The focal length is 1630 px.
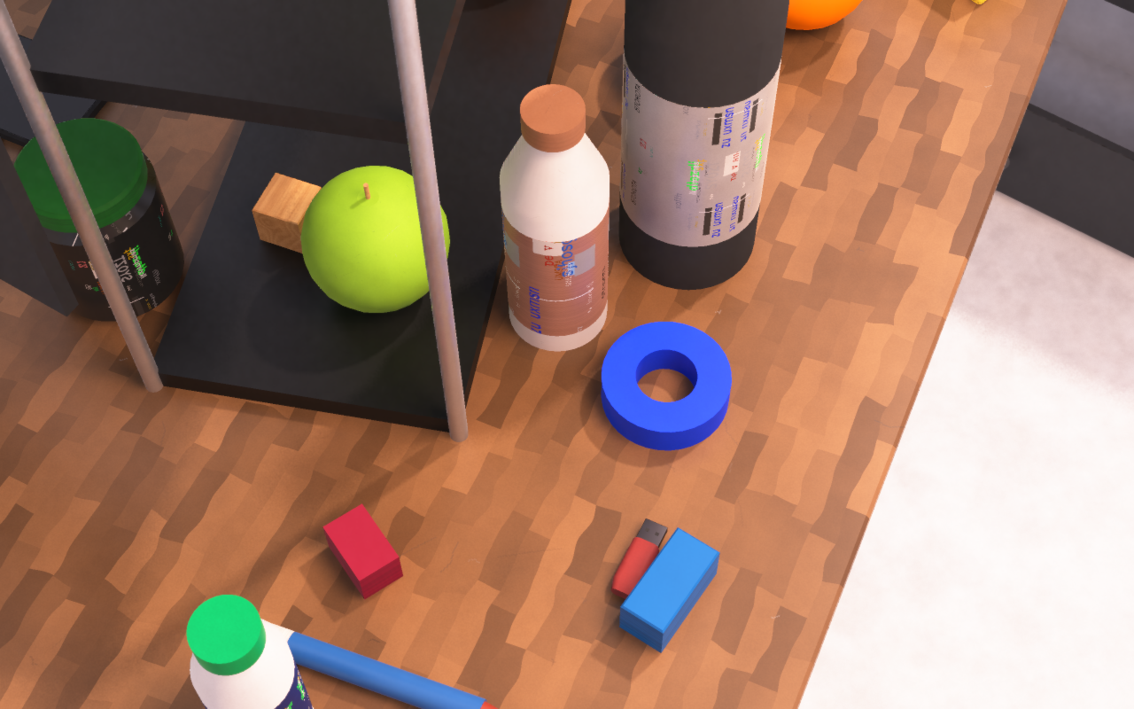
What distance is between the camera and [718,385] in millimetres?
836

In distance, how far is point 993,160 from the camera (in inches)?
36.90

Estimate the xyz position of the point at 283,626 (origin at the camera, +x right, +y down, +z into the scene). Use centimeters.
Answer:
(-13.7, 13.1, 78.8)

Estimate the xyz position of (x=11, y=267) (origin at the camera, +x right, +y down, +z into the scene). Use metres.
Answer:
(-0.246, -0.039, 0.722)

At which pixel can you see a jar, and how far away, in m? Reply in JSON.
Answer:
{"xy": [117, 214], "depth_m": 0.815}

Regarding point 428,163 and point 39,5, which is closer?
point 428,163

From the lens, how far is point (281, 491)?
0.827 m

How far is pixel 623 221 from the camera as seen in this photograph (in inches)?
34.74

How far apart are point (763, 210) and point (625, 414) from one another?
0.166 m

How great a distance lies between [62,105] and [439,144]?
226 mm

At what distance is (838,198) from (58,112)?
1.494 feet

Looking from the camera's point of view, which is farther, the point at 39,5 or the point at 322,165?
the point at 39,5

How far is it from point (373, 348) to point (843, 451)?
0.251 meters

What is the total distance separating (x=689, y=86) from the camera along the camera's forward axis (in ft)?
2.471

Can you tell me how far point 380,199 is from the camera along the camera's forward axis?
0.820m

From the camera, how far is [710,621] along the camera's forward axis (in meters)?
0.787

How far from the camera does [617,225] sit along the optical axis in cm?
91.5

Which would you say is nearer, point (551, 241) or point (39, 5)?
point (551, 241)
